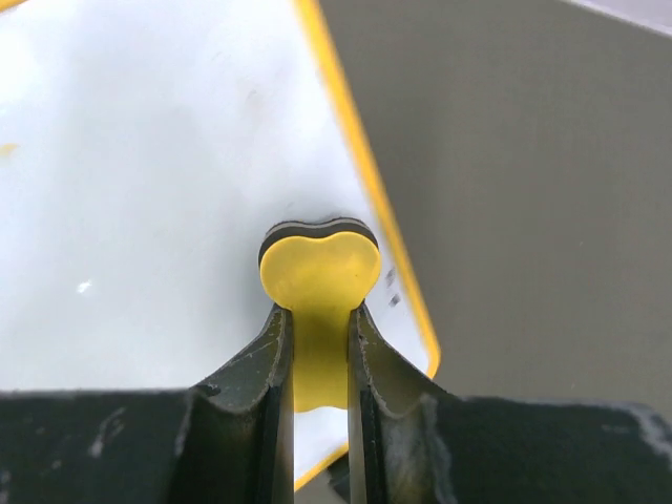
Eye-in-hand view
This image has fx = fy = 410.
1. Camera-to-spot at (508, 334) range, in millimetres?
242
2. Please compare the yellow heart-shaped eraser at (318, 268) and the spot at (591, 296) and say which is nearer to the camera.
yellow heart-shaped eraser at (318, 268)
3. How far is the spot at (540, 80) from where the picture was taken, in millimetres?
267
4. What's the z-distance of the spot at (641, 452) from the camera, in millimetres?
35
